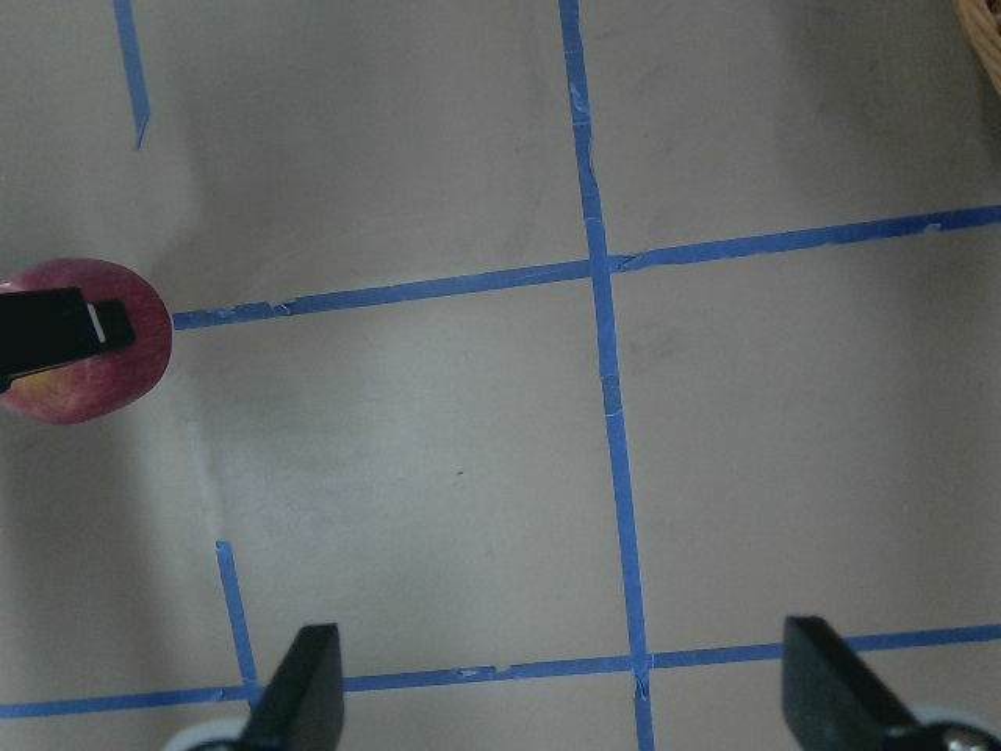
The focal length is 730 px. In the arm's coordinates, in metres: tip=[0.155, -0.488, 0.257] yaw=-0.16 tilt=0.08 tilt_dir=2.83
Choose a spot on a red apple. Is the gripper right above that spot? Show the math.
Red apple: at (85, 390)
Where the gripper would land: (560, 430)
Error right in the picture ≈ -0.211 m
Error up in the picture ≈ 0.039 m
Picture right, in the arm's axes = (cos(yaw), sin(yaw)) = (cos(-0.16), sin(-0.16)) = (0.987, -0.159)
Picture up, in the arm's axes = (-sin(yaw), cos(yaw)) = (0.159, 0.987)
Move = error right * picture right + error up * picture up = -0.211 * (0.987, -0.159) + 0.039 * (0.159, 0.987) = (-0.202, 0.072) m
New position = tip + move = (0.155, -0.488) + (-0.202, 0.072) = (-0.047, -0.416) m
Distance to move = sqrt((-0.202)^2 + 0.072^2) = 0.214 m
Lined up (within 0.02 m)? 0.214 >= 0.02, so no
